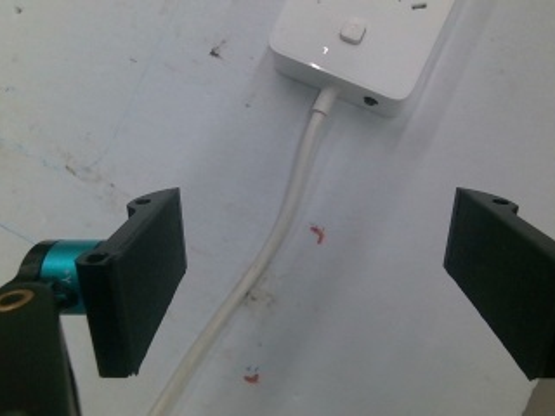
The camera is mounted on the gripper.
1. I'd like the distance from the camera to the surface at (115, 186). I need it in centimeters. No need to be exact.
25 cm from the camera.
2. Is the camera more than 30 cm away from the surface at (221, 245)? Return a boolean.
false
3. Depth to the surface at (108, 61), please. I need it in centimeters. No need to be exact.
I'd estimate 26 cm.
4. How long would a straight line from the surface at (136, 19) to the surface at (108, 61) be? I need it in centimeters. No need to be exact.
About 3 cm.
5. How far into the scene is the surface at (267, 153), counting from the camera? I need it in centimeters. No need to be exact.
Around 24 cm.
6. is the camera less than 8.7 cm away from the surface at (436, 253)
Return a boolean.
false
